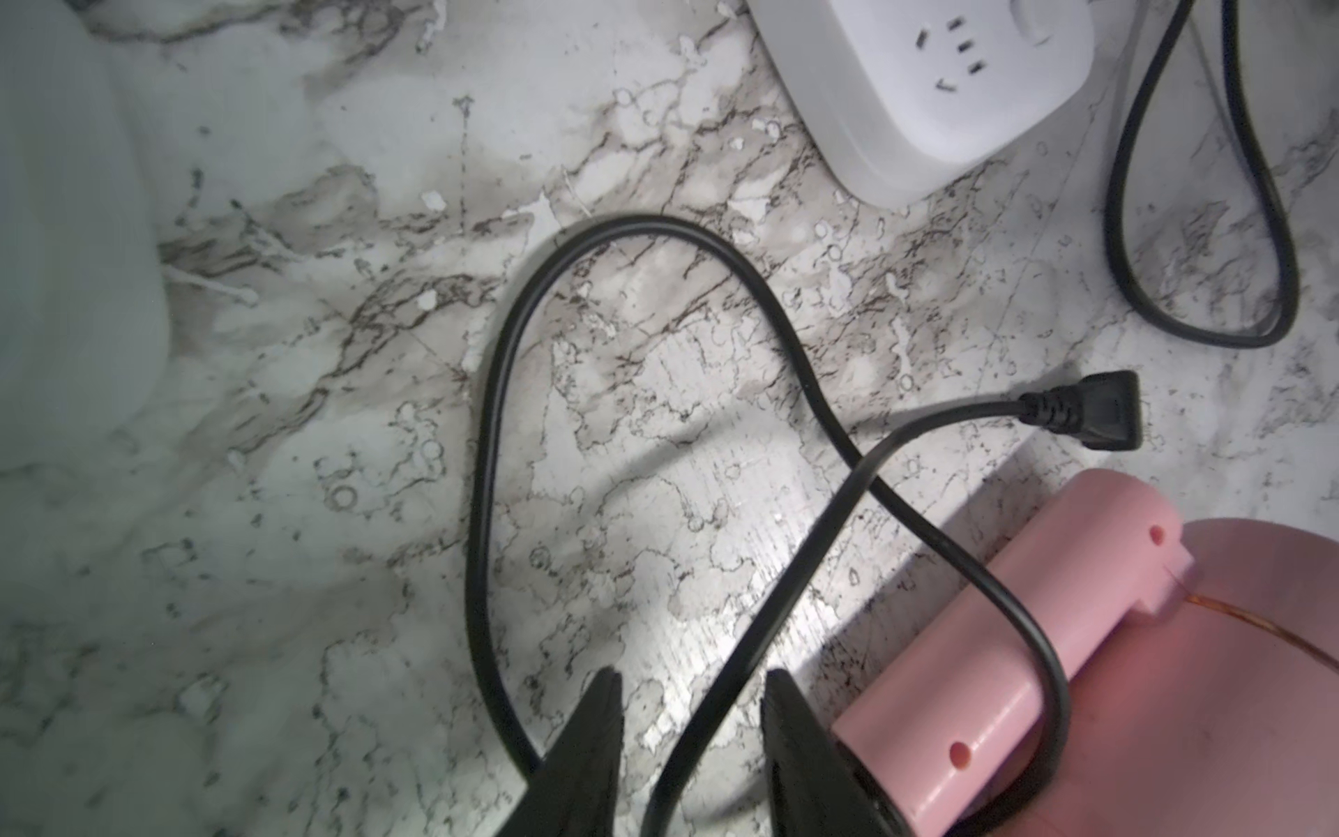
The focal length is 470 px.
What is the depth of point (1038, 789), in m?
0.127
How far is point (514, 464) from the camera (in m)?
0.117
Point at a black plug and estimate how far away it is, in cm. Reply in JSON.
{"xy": [1090, 411], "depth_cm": 16.4}
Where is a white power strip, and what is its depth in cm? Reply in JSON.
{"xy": [918, 82], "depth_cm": 12.5}
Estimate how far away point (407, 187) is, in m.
0.112
